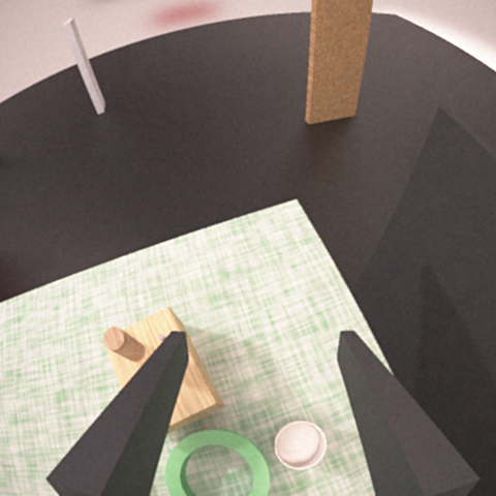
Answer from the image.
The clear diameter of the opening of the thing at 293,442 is 1.9 inches.
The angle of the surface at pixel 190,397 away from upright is 90°.
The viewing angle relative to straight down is 33°.
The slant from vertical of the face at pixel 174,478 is 89°.
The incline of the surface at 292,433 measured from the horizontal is 0°.
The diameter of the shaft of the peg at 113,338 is 0.9 inches.
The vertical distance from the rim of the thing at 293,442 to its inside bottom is 1.0 inches.
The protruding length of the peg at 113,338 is 2.0 inches.
